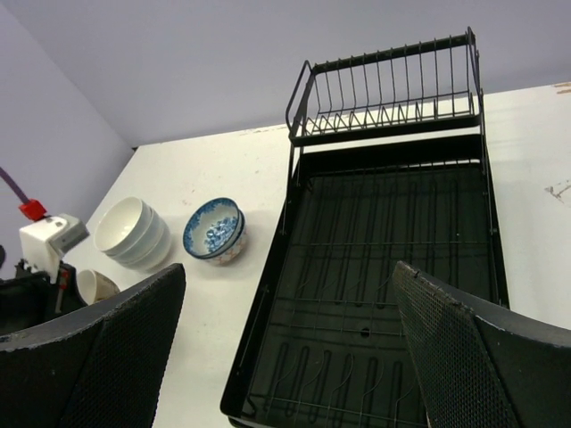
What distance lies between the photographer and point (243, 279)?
60.2cm

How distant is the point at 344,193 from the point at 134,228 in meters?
0.370

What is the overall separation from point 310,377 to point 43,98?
0.910 meters

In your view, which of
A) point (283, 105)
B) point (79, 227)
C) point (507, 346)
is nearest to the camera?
point (507, 346)

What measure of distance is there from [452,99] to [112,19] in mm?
733

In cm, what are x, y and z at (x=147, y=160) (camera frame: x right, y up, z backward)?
(-40.9, 16.8, -98.6)

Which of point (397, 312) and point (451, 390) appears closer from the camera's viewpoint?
point (451, 390)

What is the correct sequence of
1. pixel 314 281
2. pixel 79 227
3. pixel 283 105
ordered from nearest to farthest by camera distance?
1. pixel 79 227
2. pixel 314 281
3. pixel 283 105

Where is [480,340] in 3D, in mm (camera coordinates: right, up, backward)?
(44, -28, -82)

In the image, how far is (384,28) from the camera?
0.650m

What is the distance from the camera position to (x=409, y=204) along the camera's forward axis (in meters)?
0.542

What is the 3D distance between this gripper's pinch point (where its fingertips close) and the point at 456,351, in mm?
74

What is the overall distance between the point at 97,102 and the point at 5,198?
1.170 feet

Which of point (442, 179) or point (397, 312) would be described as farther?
point (442, 179)

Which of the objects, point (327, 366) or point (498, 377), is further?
point (327, 366)

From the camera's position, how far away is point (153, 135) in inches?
40.99

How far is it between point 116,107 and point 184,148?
23.6 centimetres

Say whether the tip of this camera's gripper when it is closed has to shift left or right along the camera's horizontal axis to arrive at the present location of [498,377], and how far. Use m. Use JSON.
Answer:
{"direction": "right", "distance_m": 0.046}

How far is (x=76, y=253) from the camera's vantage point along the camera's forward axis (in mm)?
832

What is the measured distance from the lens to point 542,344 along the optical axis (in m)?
0.063

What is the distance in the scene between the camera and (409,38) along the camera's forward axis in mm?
657

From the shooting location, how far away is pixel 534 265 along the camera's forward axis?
0.449 meters

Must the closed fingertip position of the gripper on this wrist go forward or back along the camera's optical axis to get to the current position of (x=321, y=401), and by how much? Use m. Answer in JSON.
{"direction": "forward", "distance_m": 0.264}

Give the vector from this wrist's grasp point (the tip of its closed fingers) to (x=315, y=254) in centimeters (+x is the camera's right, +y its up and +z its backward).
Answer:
(3.7, -3.6, -39.7)

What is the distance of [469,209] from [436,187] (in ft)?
0.211

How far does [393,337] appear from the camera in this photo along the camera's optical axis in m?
0.430

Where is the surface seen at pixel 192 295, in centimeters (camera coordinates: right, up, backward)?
(-17.8, -13.5, -62.3)
